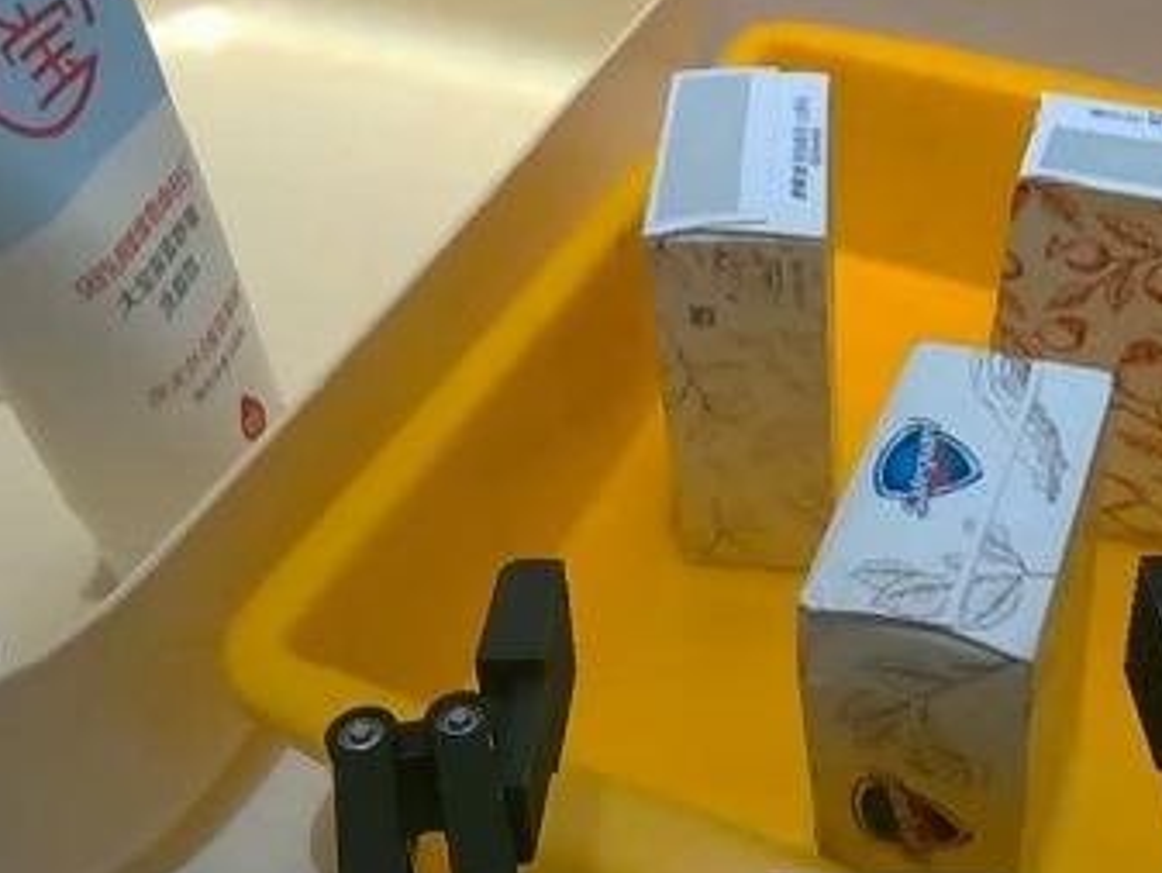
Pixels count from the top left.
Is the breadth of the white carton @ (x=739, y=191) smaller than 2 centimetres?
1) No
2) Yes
1)
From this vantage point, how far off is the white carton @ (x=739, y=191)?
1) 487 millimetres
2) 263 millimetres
2)
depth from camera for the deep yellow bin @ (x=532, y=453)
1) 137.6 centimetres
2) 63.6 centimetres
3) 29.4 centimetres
3)
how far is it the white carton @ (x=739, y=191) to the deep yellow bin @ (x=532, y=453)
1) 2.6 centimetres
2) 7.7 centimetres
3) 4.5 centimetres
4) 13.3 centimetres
2)
